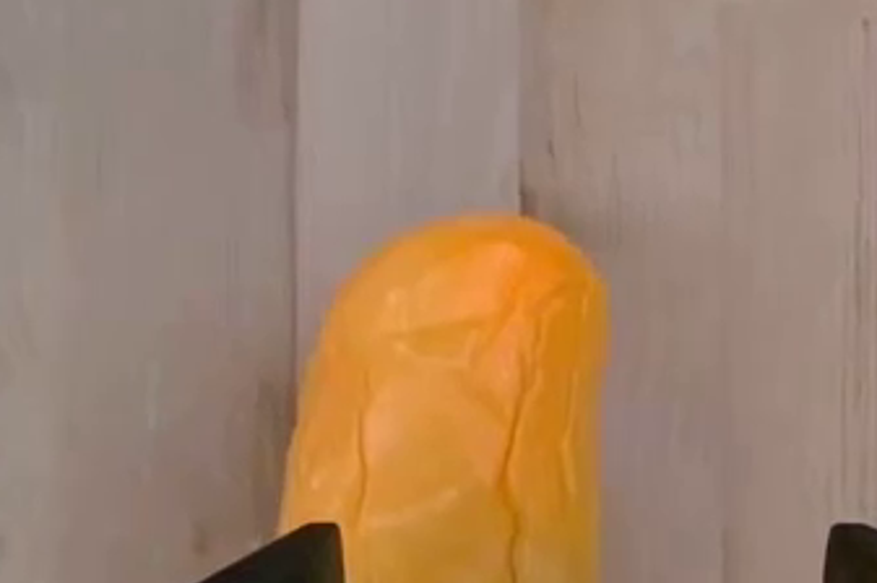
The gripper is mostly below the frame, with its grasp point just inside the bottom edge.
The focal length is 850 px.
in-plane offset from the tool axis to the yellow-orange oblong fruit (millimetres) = left 21, up 6
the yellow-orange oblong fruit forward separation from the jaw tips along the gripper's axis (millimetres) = 23
